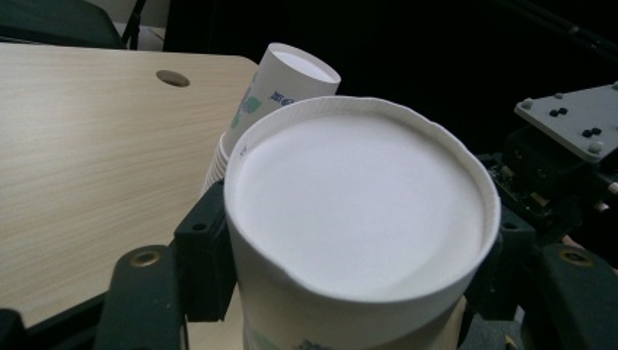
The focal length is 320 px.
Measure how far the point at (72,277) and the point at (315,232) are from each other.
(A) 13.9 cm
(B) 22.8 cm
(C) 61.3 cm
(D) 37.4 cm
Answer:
B
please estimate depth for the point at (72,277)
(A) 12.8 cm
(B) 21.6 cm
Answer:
B
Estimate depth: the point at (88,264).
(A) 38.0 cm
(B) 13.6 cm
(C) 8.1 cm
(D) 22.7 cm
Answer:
D
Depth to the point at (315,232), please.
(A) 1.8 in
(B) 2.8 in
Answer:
B
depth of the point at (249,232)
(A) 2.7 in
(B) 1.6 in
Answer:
A
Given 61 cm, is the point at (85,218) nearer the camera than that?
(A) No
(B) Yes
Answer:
B
